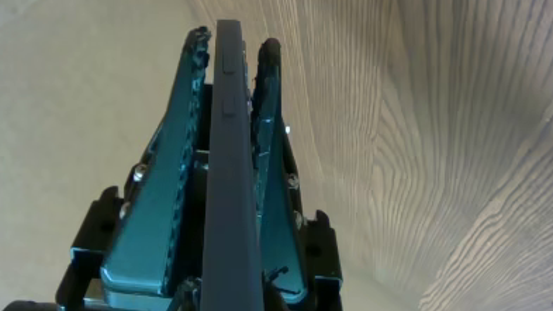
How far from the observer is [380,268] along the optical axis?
830mm

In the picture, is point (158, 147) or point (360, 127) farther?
point (360, 127)

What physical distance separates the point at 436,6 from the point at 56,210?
1.501 ft

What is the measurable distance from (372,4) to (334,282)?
0.24m

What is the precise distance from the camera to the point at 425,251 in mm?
643

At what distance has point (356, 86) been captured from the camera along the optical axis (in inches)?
17.31

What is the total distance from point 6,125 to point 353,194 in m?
0.44

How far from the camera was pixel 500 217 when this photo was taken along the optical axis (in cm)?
46.2

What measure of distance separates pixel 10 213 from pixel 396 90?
1.357ft

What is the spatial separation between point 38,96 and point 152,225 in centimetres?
35.9

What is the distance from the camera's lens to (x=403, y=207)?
1.918 ft

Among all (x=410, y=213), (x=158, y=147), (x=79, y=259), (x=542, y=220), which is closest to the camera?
(x=158, y=147)

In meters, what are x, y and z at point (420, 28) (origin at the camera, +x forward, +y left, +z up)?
(0.335, -0.103, 0.092)

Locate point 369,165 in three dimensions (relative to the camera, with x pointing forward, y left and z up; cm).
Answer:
(55.4, -10.9, -1.1)

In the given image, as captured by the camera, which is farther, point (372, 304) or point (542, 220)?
point (372, 304)

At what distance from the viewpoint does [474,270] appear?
593mm

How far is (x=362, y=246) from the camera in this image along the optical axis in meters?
0.81

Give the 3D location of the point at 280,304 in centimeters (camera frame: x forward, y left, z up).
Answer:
(8.1, -0.1, -2.6)

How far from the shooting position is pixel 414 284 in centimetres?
78.5

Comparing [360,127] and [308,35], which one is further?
[360,127]

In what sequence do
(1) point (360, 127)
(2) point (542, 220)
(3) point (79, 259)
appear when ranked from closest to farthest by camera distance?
(3) point (79, 259)
(2) point (542, 220)
(1) point (360, 127)

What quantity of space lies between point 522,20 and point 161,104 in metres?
0.42

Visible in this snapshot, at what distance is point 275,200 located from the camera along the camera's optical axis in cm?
13.9
